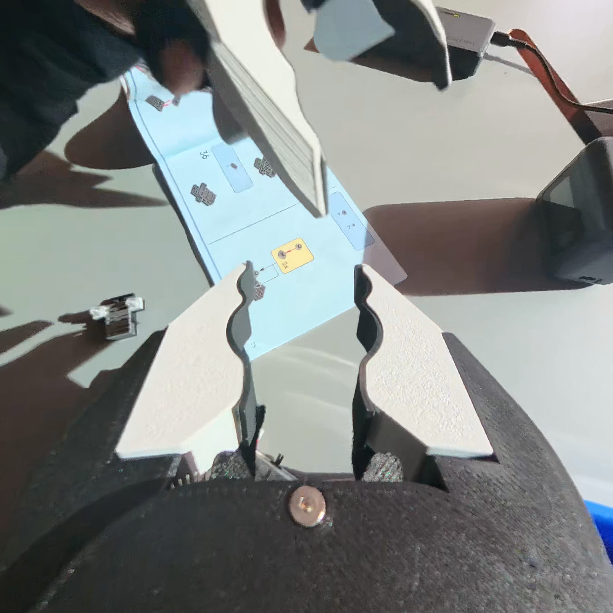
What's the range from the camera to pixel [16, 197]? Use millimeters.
259 millimeters
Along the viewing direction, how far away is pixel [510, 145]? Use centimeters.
25.8 centimeters
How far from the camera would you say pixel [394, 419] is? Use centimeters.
6.9 centimeters
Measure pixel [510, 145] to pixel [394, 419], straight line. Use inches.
11.6 inches
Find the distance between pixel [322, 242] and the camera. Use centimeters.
23.3 centimeters
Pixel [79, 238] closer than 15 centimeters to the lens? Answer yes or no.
No
